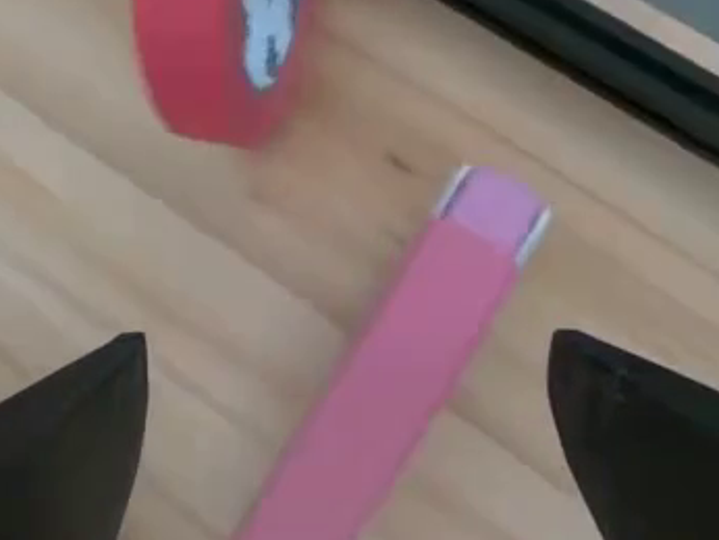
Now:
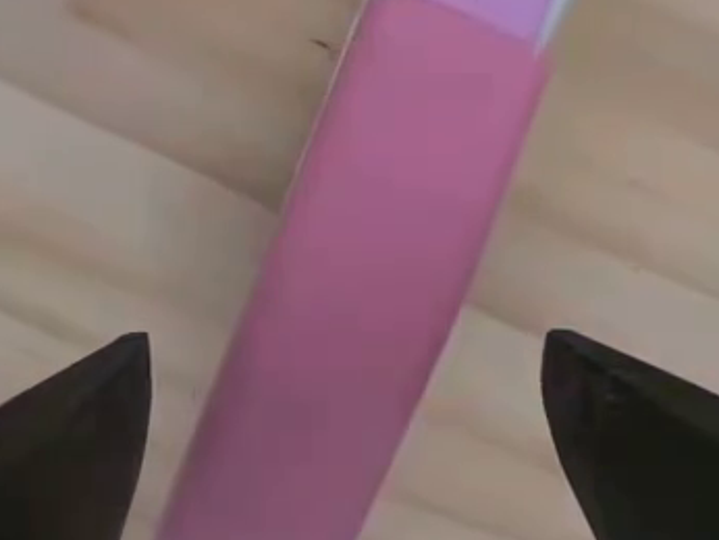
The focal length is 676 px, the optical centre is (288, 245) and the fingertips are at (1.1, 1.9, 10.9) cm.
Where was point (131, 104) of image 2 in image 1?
[271, 252]
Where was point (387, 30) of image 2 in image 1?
[434, 235]
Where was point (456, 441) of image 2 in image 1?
[444, 520]
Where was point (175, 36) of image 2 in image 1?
[307, 218]
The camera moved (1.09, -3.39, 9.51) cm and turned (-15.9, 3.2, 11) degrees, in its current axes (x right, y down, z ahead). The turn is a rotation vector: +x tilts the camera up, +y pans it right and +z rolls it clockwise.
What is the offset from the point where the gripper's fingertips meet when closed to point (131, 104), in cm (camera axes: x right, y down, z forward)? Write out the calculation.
Same point in image 1: (271, 252)
Lens distortion: small
Corrected for the turn = (271, 252) rotated by (15.9, -3.2, -11) degrees = (215, 68)
Parallax in x = 215 - 131 = 84 px
Pixels from centre = 215 - 288 = -73 px
Depth = (focal length * move right - pixels from centre * move ahead) / parallax = (676 * 1.09 - (-73) * 9.51) / 84 = (736.84 - (-694.23)) / 84 = 1431.07 / 84 = 17.0 cm
Right of the camera = (x - centre x) * depth / focal length = (131 - 288) * 17.0 / 676 = -3.9 cm
Down from the camera = (y - centre y) * depth / focal length = (104 - 245) * 17.0 / 676 = -3.5 cm
Offset = (right, down, depth) - fingertips = (-3.9, -3.5, 17.0) - (1.1, 1.9, 10.9) = (-5.0, -5.4, 6.1) cm
Would closing now pinch that exact spot? no
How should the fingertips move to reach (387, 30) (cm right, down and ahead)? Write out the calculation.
Same point in image 1: (434, 235)
Lens distortion: small
Corrected for the turn = (434, 235) rotated by (15.9, -3.2, -11) degrees = (378, 18)
Parallax in y = 18 - 30 = -12 px
Pixels from centre = 18 - 245 = -227 px
Depth = (focal length * move down - pixels from centre * move ahead) / parallax = (676 * (-3.39) - (-227) * 9.51) / (-12) = (-2291.64 - (-2158.77)) / (-12) = -132.87 / (-12) = 11.1 cm
Right of the camera = (x - centre x) * depth / focal length = (387 - 288) * 11.1 / 676 = 1.6 cm
Down from the camera = (y - centre y) * depth / focal length = (30 - 245) * 11.1 / 676 = -3.5 cm
Offset = (right, down, depth) - fingertips = (1.6, -3.5, 11.1) - (1.1, 1.9, 10.9) = (0.5, -5.4, 0.2) cm
Would closing now pinch that exact spot? no
